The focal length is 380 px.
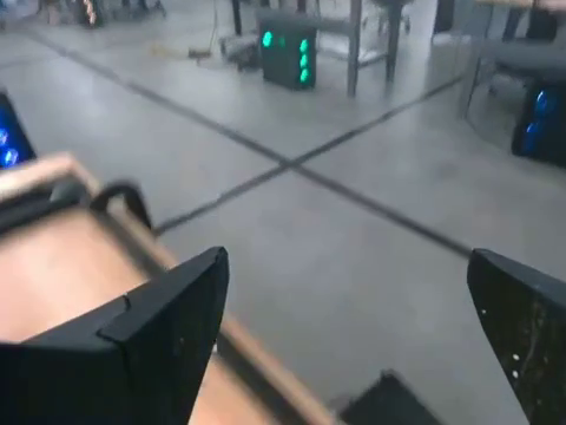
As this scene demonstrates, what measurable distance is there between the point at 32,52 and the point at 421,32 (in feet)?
15.60

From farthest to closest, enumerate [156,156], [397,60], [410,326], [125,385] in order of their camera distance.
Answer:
[397,60], [156,156], [410,326], [125,385]

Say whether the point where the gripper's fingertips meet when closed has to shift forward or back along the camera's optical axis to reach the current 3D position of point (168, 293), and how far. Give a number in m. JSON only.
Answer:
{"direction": "back", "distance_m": 0.030}

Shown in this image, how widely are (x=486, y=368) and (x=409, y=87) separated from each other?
8.786 ft

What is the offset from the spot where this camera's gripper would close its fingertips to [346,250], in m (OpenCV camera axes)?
(0.273, 0.155, 1.609)

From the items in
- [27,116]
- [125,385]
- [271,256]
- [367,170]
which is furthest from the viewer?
[27,116]

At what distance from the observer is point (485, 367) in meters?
1.20

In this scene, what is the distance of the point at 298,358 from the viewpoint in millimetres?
1314

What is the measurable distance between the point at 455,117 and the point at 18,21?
608.3 cm

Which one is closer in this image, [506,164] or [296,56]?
[506,164]

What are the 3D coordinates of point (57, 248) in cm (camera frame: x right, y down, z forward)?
(-29.4, 4.7, 51.7)

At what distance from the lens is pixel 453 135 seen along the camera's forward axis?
2.55m

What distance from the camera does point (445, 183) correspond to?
2.08m

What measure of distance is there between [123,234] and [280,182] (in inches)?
68.15

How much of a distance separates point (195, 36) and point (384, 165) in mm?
3666

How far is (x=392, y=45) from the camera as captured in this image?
3361 mm

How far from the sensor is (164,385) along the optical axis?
0.08 meters

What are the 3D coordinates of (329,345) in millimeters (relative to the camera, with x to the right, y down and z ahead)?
(168, 469, 1339)

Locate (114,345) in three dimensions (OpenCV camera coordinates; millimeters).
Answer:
(-26, 21, 61)

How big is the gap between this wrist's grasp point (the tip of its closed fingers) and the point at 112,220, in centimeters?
50.3

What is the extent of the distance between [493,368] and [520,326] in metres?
1.37

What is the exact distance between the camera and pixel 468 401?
3.688 ft

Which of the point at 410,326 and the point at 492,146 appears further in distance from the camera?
the point at 492,146

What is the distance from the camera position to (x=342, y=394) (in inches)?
46.91

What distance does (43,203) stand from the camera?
1.892 feet

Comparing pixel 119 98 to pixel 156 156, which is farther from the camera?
pixel 119 98

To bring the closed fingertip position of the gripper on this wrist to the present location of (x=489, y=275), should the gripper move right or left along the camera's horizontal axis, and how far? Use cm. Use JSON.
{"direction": "right", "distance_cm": 3.4}
